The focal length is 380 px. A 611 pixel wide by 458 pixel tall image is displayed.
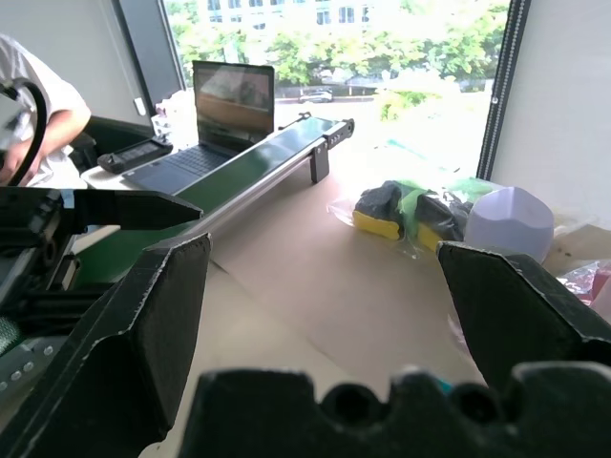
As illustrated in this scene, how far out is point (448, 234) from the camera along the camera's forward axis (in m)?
0.429

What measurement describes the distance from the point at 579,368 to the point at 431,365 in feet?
1.039

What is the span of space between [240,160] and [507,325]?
0.529 m

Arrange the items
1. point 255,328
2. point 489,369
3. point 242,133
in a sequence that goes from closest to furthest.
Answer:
point 489,369 → point 255,328 → point 242,133

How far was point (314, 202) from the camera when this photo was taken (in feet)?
1.943

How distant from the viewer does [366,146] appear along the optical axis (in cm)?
75.6

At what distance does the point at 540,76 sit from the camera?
2.427ft

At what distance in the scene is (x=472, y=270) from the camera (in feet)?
0.283

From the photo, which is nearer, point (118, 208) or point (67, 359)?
point (67, 359)

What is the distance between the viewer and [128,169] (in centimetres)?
87.7

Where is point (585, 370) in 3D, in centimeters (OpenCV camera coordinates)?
(3.9, 2.0, 5.2)

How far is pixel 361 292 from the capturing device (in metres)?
0.430

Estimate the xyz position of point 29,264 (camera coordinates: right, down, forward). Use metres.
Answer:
(-0.134, 0.018, 0.185)

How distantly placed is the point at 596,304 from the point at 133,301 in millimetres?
321

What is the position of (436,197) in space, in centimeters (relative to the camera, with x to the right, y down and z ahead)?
(15.9, -3.7, 44.6)

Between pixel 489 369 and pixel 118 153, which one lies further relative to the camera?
pixel 118 153

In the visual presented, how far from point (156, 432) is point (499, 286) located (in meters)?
0.071

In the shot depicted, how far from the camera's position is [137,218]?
238 millimetres

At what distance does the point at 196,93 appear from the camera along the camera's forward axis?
1.051m

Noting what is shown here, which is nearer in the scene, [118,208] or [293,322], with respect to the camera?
[118,208]

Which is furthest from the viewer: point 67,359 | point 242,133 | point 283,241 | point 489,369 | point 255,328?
point 242,133

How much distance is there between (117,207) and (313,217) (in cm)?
35.3

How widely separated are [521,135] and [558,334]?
89.3 centimetres
